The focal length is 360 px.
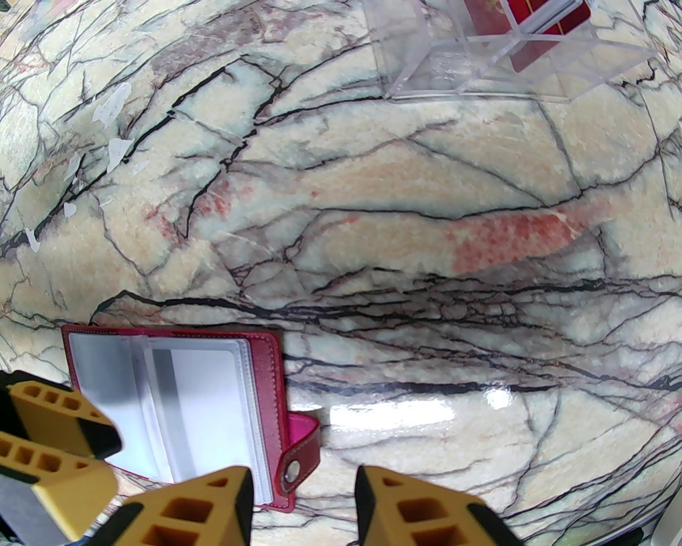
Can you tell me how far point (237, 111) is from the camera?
0.526 ft

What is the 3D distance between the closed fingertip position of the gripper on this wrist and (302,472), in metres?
0.055

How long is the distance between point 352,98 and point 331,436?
15.7 centimetres

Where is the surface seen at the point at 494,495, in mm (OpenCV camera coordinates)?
(97, 114, 138)

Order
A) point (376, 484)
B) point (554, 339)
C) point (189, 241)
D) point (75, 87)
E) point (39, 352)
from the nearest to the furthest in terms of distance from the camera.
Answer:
point (376, 484) → point (554, 339) → point (189, 241) → point (75, 87) → point (39, 352)

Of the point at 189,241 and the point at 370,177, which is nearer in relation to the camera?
the point at 370,177

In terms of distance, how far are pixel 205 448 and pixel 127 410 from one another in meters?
0.056

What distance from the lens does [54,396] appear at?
13.7 centimetres

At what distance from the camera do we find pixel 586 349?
12.4cm

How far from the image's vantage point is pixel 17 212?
0.217 m

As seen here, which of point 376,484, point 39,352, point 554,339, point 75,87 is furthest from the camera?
point 39,352

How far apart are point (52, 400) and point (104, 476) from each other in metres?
0.057

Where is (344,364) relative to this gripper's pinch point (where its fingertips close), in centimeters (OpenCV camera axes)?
(1.4, -1.0, 6.5)

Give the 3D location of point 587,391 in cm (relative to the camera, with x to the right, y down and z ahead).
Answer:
(13.6, 5.6, 12.4)

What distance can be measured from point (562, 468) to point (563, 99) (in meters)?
0.187

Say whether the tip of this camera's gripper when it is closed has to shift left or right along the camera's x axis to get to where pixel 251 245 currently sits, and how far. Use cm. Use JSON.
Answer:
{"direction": "left", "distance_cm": 2.8}

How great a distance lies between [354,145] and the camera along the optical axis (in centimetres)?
14.7

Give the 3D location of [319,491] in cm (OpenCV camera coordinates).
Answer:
(0.6, 11.3, 16.2)

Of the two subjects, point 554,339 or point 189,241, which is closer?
point 554,339

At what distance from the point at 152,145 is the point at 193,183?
3.9 cm

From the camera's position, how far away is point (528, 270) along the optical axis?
0.131m

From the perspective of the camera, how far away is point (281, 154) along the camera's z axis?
0.156 metres

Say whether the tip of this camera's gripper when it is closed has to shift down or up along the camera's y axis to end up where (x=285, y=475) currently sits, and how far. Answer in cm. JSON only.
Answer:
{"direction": "down", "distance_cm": 2.9}

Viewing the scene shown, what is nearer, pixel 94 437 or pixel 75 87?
pixel 94 437

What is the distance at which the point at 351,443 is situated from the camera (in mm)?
156

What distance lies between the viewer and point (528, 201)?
0.129 metres

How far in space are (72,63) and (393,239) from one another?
0.910 ft
